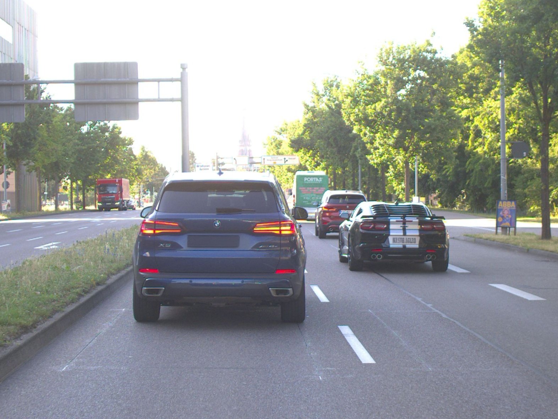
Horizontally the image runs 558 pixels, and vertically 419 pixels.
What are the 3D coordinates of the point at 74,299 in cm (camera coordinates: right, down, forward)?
(-249, 108, 1473)

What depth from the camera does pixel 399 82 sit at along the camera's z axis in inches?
2431

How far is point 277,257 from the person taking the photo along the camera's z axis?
1273cm

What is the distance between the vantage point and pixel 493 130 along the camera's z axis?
254ft

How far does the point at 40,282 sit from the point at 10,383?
22.7 ft

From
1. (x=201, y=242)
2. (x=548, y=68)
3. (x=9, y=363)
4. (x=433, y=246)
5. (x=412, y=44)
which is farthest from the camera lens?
(x=412, y=44)

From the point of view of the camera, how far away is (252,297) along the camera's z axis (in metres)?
12.6

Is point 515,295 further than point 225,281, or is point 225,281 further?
point 515,295

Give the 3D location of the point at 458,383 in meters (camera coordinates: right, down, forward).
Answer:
(1.44, 1.39, 9.81)

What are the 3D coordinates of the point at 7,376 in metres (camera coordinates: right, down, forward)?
(-2.13, 1.30, 9.51)

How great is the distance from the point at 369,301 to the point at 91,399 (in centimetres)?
875

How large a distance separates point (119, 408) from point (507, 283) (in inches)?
516

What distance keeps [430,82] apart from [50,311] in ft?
171

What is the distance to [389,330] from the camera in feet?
44.9

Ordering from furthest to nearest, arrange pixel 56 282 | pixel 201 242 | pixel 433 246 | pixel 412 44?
pixel 412 44, pixel 433 246, pixel 56 282, pixel 201 242

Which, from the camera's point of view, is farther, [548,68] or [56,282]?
[548,68]

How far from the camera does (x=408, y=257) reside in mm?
22055

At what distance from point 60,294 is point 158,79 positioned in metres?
47.3

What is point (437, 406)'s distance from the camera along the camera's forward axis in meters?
8.73

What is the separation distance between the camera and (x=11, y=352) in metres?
10.2

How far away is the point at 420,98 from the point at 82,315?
50442 mm

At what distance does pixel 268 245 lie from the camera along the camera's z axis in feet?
41.6

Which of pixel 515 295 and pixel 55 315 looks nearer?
pixel 55 315
